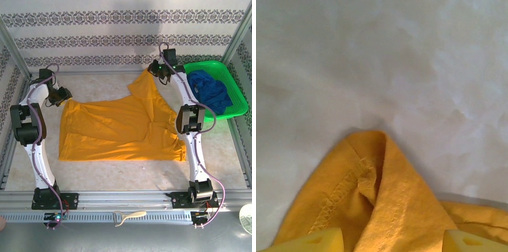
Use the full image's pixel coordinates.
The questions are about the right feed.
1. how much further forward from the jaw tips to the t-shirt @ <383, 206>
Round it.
1 inch
